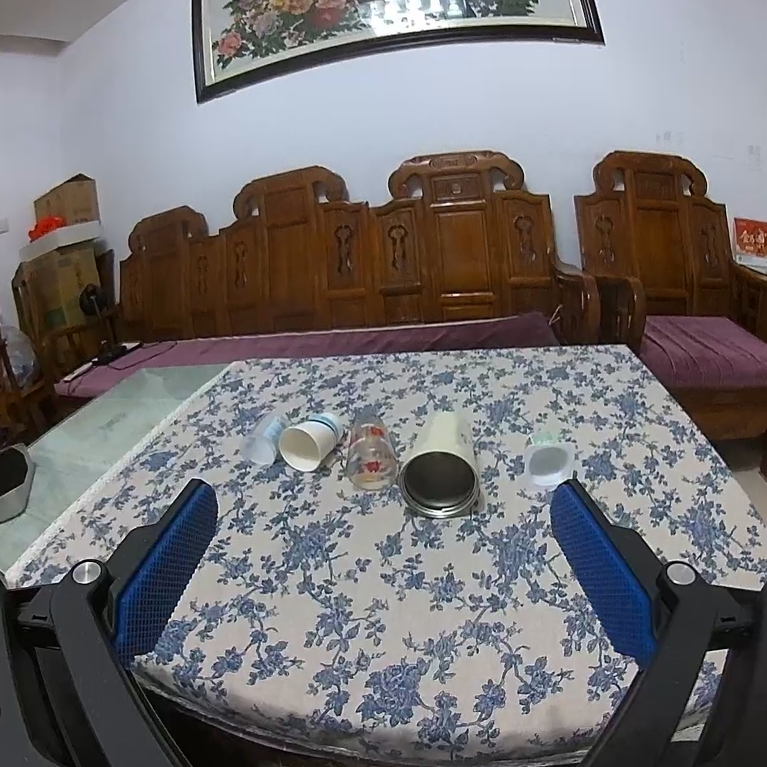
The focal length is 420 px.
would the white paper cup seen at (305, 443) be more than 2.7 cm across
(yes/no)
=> Yes
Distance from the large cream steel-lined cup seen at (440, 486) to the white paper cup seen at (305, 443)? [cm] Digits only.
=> 20.6
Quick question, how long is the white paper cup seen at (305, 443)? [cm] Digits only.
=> 10.0
